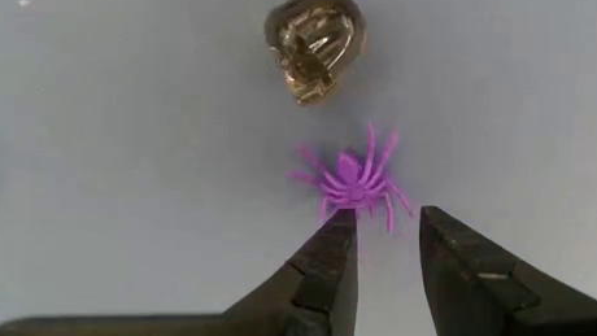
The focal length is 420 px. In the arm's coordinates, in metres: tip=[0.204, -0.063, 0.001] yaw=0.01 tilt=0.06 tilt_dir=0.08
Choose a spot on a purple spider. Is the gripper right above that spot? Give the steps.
Purple spider: at (353, 182)
Where the gripper would land: (381, 223)
Offset right in the picture ≈ -0.008 m
Offset up in the picture ≈ 0.012 m
Picture right, in the arm's axes = (cos(yaw), sin(yaw)) = (cos(0.01), sin(0.01)) = (1.000, 0.010)
Picture up, in the arm's axes = (-sin(yaw), cos(yaw)) = (-0.010, 1.000)
Move = offset right × picture right + offset up × picture up = -0.008 × (1.000, 0.010) + 0.012 × (-0.010, 1.000) = (-0.008, 0.012) m
New position = tip + move = (0.204, -0.063) + (-0.008, 0.012) = (0.196, -0.051) m
Length of the move = √((-0.008)² + 0.012²) = 0.014 m
Lined up (within 0.02 m)? 0.014 < 0.02, so yes
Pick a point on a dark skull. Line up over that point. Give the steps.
Dark skull: at (312, 46)
Where the gripper would land: (381, 223)
Offset right in the picture ≈ -0.018 m
Offset up in the picture ≈ 0.047 m
Picture right, in the arm's axes = (cos(yaw), sin(yaw)) = (cos(0.01), sin(0.01)) = (1.000, 0.010)
Picture up, in the arm's axes = (-sin(yaw), cos(yaw)) = (-0.010, 1.000)
Move = offset right × picture right + offset up × picture up = -0.018 × (1.000, 0.010) + 0.047 × (-0.010, 1.000) = (-0.018, 0.047) m
New position = tip + move = (0.204, -0.063) + (-0.018, 0.047) = (0.186, -0.016) m
Length of the move = √((-0.018)² + 0.047²) = 0.050 m
Lined up already (within 0.02 m)? 0.050 ≥ 0.02, so no
